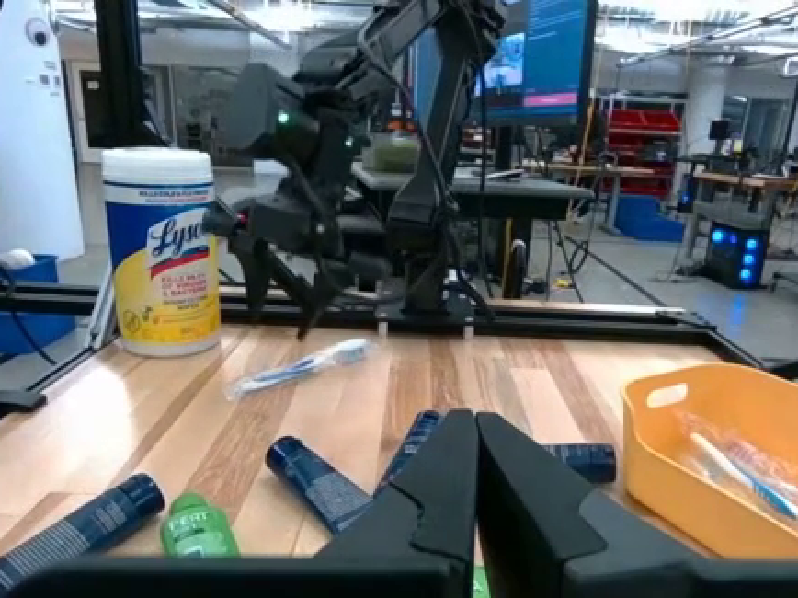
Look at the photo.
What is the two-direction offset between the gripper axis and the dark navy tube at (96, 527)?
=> Left: 7.9 inches, down: 6.9 inches.
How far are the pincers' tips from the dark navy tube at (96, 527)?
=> About 12.9 inches.
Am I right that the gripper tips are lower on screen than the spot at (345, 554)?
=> No.
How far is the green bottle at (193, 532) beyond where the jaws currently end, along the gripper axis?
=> About 7.1 inches.
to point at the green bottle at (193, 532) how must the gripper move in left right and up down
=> Left: 5.4 inches, down: 6.6 inches.
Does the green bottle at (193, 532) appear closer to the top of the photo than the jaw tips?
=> No.
